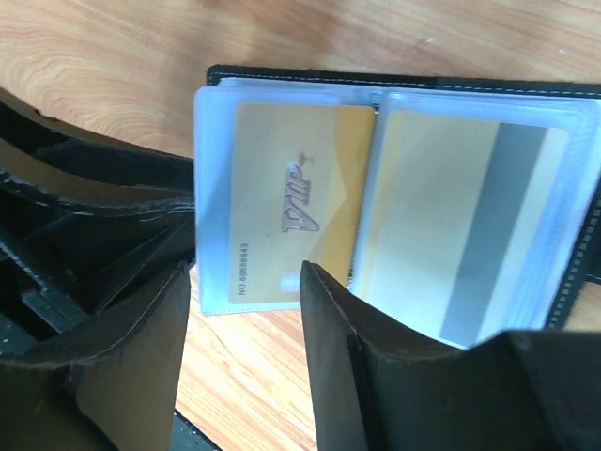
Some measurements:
tool tip to the golden-beige credit card near (301, 143): 5.5cm
lateral gap to the card holder near (525, 235): Right by 10.0cm
